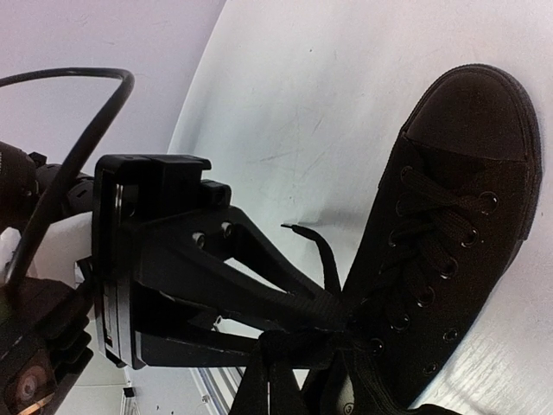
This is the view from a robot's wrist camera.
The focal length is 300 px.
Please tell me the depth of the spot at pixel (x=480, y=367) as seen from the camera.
12.1 centimetres

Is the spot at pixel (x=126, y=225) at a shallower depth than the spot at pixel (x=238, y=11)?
yep

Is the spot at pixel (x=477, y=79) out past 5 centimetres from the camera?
yep

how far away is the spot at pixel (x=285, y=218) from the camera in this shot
27.0 centimetres

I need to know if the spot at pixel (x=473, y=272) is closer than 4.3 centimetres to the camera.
nope

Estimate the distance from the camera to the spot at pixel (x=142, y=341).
10.4 centimetres

